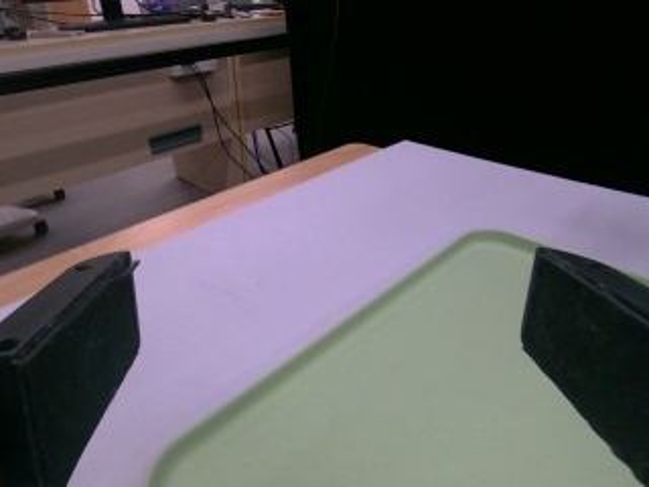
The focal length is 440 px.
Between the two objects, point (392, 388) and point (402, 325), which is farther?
point (402, 325)

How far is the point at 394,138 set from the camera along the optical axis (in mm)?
1282

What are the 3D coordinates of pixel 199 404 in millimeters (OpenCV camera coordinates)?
(-79, 102, 271)

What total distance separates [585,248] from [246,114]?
54.10 inches

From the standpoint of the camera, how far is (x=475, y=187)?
0.559 meters

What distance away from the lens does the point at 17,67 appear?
0.991 meters

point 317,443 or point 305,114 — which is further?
point 305,114

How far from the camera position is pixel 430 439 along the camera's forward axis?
0.254 metres

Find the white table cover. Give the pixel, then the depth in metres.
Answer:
(280, 274), 0.395 metres

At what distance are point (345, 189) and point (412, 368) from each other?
0.987 feet

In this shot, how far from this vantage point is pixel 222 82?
1.476 m

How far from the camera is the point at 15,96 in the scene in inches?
41.69

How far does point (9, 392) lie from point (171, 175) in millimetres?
2160

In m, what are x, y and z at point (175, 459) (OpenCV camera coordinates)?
(-0.082, 0.119, 0.233)

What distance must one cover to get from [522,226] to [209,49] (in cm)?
98.6

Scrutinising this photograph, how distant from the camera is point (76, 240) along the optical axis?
1530 mm

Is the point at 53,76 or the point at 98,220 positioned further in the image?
the point at 98,220

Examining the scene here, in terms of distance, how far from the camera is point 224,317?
34.3cm
